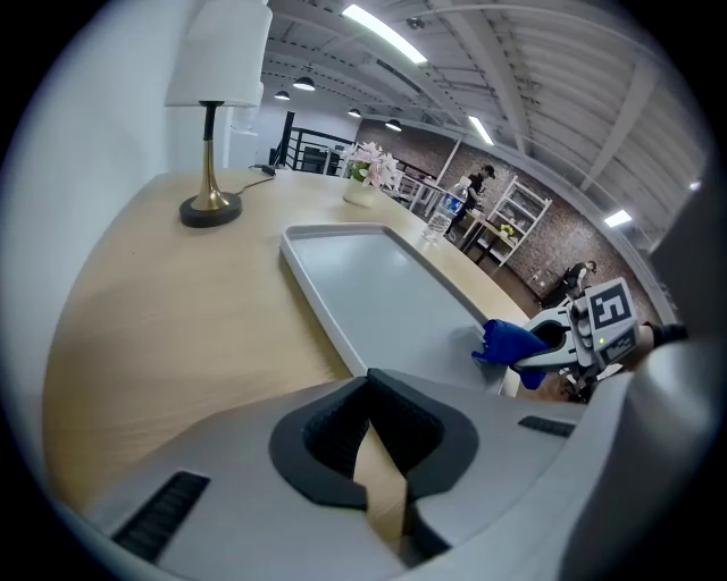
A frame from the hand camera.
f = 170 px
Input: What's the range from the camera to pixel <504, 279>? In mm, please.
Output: 3348 millimetres
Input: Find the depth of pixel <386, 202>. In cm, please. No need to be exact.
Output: 72 centimetres
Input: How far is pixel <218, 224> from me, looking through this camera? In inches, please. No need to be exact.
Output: 10 inches
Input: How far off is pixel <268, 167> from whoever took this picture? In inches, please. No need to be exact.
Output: 20 inches
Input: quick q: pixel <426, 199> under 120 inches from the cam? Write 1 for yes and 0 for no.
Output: 0
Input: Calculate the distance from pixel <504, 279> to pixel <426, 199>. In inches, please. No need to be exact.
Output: 114 inches
